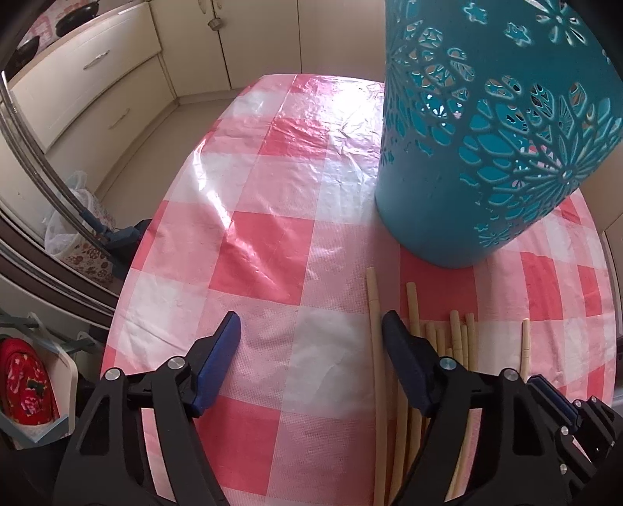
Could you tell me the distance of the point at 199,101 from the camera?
103.0 centimetres

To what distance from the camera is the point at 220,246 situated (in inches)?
5.60

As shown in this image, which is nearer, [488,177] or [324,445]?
[488,177]

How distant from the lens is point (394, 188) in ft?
0.391

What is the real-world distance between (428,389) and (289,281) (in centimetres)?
9.0

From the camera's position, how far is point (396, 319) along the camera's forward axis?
10.6cm

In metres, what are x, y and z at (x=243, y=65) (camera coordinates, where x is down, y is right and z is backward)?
(-0.869, -0.306, -0.833)

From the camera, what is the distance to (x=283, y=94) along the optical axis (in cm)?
22.4

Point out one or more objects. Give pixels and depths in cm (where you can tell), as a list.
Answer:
- basket [487,136]: 5.4 cm
- bag [74,234]

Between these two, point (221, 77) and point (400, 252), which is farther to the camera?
point (221, 77)

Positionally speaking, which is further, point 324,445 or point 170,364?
point 324,445

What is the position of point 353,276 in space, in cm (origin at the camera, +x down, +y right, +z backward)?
(1.3, 2.5, -13.4)

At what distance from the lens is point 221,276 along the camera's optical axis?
134 millimetres

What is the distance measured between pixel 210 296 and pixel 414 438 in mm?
140

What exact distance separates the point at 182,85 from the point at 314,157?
51.79 inches

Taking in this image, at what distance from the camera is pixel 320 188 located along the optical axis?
16.2 cm

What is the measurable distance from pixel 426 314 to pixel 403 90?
0.114 m

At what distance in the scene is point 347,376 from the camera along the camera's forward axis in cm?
10.9
